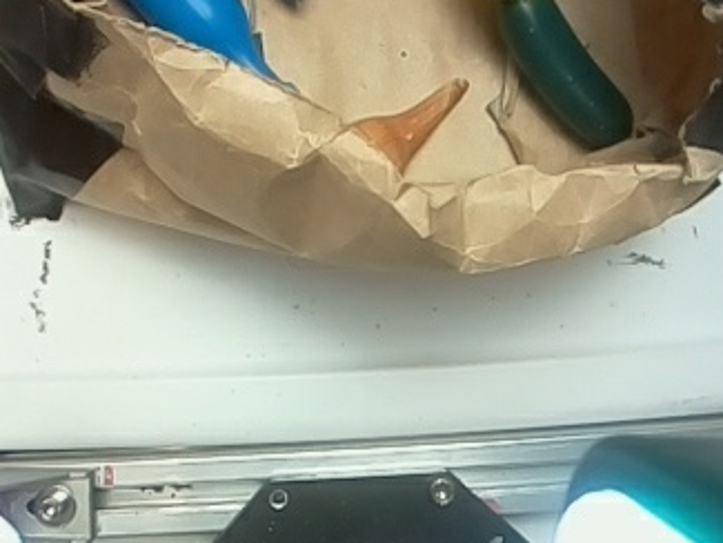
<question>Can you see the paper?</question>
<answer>Yes.</answer>
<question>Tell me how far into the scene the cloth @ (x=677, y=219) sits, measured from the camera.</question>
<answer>Cloth not visible.</answer>
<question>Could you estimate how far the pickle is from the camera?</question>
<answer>287 mm.</answer>
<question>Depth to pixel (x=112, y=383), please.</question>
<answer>290 mm.</answer>
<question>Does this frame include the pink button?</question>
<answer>No.</answer>
